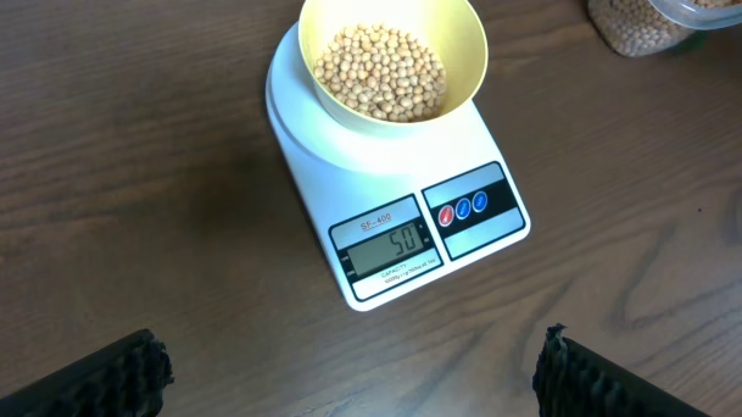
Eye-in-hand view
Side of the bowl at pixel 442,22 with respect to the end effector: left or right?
right
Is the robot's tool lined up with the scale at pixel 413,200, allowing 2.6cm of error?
no
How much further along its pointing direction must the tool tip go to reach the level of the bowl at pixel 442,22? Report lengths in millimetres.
235mm
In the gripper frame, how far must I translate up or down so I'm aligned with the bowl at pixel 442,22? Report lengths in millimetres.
up by 75mm
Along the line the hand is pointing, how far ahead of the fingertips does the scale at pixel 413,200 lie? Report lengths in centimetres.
18.8cm
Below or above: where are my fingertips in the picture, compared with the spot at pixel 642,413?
above
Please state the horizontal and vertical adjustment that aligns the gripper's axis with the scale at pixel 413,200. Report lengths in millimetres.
right by 41mm / down by 39mm
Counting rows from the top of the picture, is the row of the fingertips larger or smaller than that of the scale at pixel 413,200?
larger
